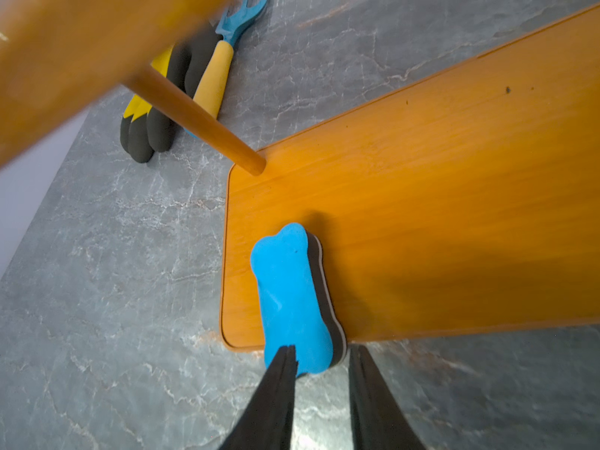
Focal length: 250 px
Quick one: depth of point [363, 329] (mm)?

approximately 130 millimeters

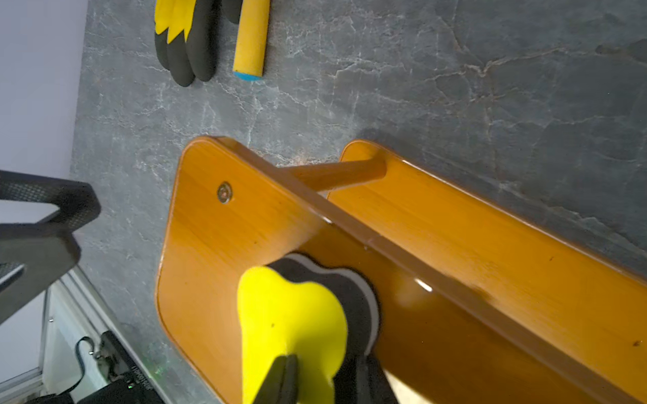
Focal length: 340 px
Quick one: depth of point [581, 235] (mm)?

approximately 191 millimeters

